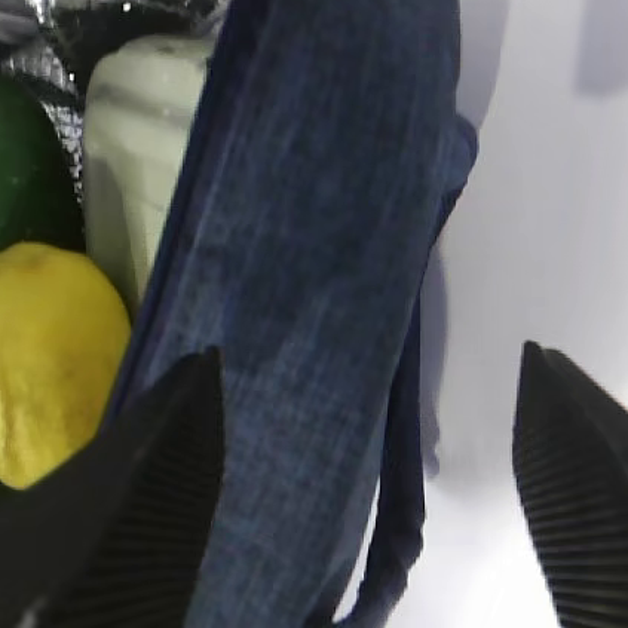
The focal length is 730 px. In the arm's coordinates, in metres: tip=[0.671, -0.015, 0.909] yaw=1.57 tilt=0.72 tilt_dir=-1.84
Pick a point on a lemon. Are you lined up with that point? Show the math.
Lemon: at (34, 361)
Spot straight below the gripper: (602, 265)
Gap right in the image ≈ -0.104 m
Gap up in the image ≈ -0.020 m
Image right, in the arm's axes = (cos(yaw), sin(yaw)) = (cos(1.57), sin(1.57)) = (0.001, 1.000)
Image up, in the arm's axes = (-sin(yaw), cos(yaw)) = (-1.000, 0.001)
Move = gap right × image right + gap up × image up = -0.104 × (0.001, 1.000) + (-0.020) × (-1.000, 0.001) = (0.020, -0.104) m
Goal = tip + move = (0.671, -0.015) + (0.020, -0.104) = (0.691, -0.119) m
Distance to move = √(0.020² + (-0.104)²) = 0.106 m
Lined up (within 0.02 m)? 0.106 ≥ 0.02, so no
